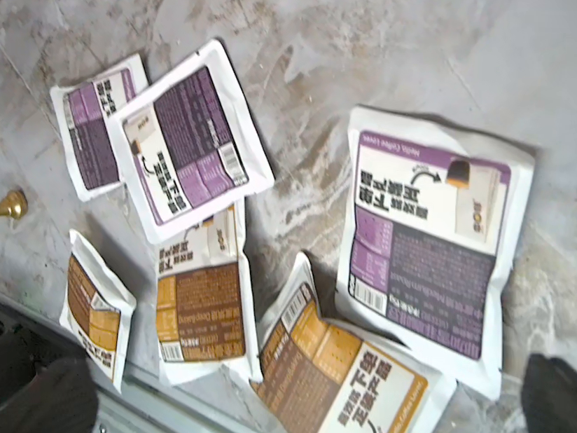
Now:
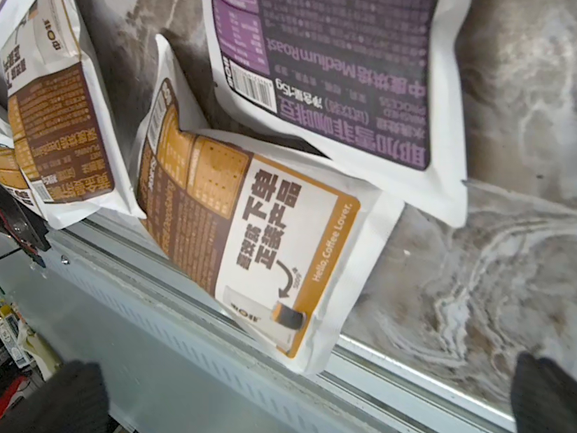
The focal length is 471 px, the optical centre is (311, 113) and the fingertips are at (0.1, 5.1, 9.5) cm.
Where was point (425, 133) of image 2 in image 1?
[480, 338]
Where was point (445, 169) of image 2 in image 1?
[489, 361]
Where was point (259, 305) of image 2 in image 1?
out of view
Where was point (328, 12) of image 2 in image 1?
[433, 266]
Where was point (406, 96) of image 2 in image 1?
[472, 316]
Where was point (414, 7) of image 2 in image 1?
[481, 274]
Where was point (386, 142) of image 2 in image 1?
[456, 341]
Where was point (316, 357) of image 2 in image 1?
out of view
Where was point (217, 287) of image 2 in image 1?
out of view
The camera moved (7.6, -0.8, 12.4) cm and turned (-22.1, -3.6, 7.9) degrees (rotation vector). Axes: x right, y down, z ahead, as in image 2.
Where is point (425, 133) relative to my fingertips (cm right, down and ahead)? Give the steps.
In image 1: (480, 338)
Lens distortion: small
With the camera's turn undone = (480, 338) rotated by (22.1, 3.6, -7.9) degrees = (513, 120)
Shift in x = 513 - 425 = 88 px
Pixels from centre = 513 - 311 = 202 px
Depth = (focal length · move right - pixels from centre · move ahead) / shift = (471 · 7.6 - 202 · 12.4) / 88 = (3579.6 - 2504.8) / 88 = 1074.8 / 88 = 12.2 cm
Right of the camera = (x - centre x) · depth / focal length = (425 - 311) · 12.2 / 471 = 3.0 cm
Down from the camera = (y - centre y) · depth / focal length = (133 - 113) · 12.2 / 471 = 0.5 cm
From the fingertips = (right, down, depth) - fingertips = (3.0, 0.5, 12.2) - (0.1, 5.1, 9.5) = (2.9, -4.6, 2.7) cm
Between the fingers? no
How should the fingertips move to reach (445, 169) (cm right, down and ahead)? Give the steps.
In image 1: (489, 361)
Lens distortion: small
With the camera's turn undone = (489, 361) rotated by (22.1, 3.6, -7.9) degrees = (521, 138)
Shift in x = 521 - 445 = 76 px
Pixels from centre = 521 - 311 = 210 px
Depth = (focal length · move right - pixels from centre · move ahead) / shift = (471 · 7.6 - 210 · 12.4) / 76 = (3579.6 - 2604) / 76 = 975.6 / 76 = 12.8 cm
Right of the camera = (x - centre x) · depth / focal length = (445 - 311) · 12.8 / 471 = 3.6 cm
Down from the camera = (y - centre y) · depth / focal length = (169 - 113) · 12.8 / 471 = 1.5 cm
From the fingertips = (right, down, depth) - fingertips = (3.6, 1.5, 12.8) - (0.1, 5.1, 9.5) = (3.5, -3.6, 3.3) cm
Between the fingers? no
